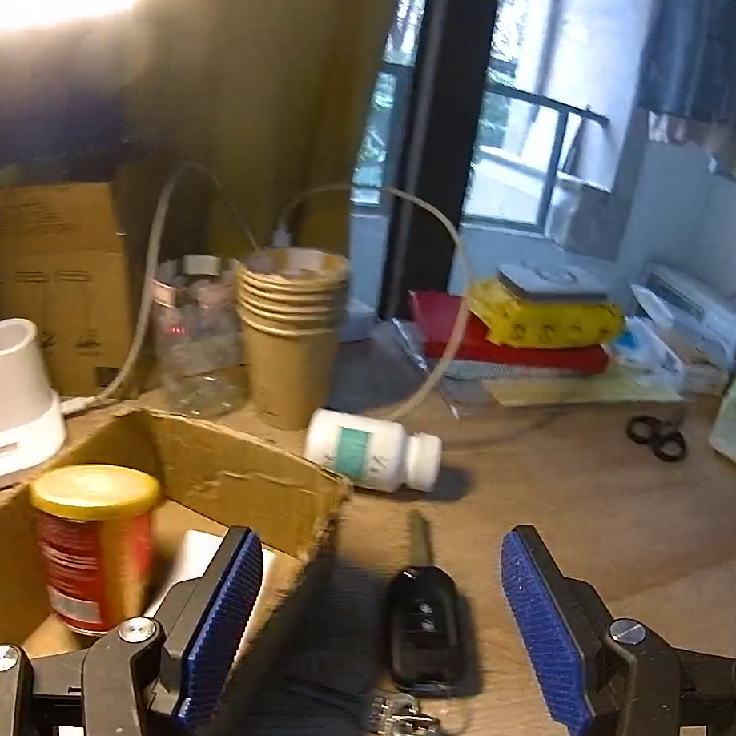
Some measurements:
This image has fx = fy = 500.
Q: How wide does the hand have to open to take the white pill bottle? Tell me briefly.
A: Looks like 1.6 in.
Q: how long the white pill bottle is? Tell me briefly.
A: 3.1 in end to end.
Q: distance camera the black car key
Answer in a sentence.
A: It's about 8.1 in away.
